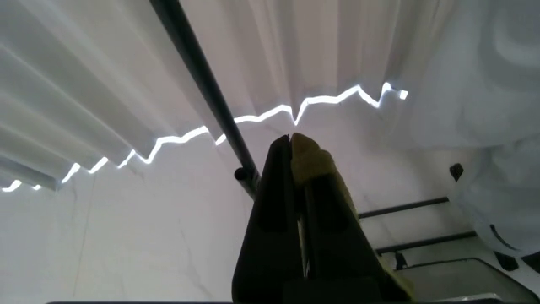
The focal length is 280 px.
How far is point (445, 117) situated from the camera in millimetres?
570

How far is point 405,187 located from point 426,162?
15.1cm

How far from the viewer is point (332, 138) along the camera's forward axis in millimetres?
1297

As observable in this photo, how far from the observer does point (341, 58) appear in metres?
1.174

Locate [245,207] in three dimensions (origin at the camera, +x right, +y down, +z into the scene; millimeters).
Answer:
(-97, 247, 1224)

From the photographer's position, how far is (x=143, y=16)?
2.834 feet

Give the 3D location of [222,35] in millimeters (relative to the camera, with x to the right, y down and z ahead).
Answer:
(-165, -423, 996)

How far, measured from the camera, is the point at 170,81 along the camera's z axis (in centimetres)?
110.9

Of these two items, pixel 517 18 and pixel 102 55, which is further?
pixel 102 55

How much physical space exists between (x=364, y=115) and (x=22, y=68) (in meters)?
1.360

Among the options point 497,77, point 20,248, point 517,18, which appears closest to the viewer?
point 517,18

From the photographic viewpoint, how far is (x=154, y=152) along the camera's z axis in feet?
4.786

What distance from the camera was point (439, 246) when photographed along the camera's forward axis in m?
1.008

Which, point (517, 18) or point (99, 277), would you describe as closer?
point (517, 18)

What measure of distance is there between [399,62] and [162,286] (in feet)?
4.616

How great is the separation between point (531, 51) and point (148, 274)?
1.381m

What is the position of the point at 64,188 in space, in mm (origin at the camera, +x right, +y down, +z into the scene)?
(-1110, 202, 1477)

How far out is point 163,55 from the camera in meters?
0.973

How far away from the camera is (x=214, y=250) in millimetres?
1172

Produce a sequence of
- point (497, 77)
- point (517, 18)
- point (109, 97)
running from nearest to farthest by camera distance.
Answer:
point (517, 18) < point (497, 77) < point (109, 97)

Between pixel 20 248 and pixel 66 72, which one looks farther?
pixel 20 248

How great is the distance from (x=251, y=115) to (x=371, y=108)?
59.4cm

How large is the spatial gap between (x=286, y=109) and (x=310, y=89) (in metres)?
0.150
